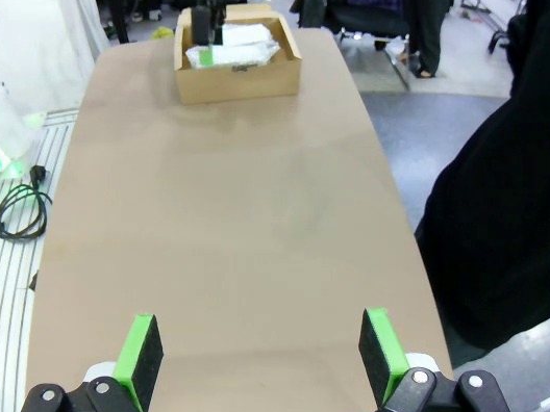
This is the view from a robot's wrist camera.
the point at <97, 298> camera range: 497 millimetres
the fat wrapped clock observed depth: can't see any fat wrapped clock
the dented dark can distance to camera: not in view
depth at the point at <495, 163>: 497 millimetres
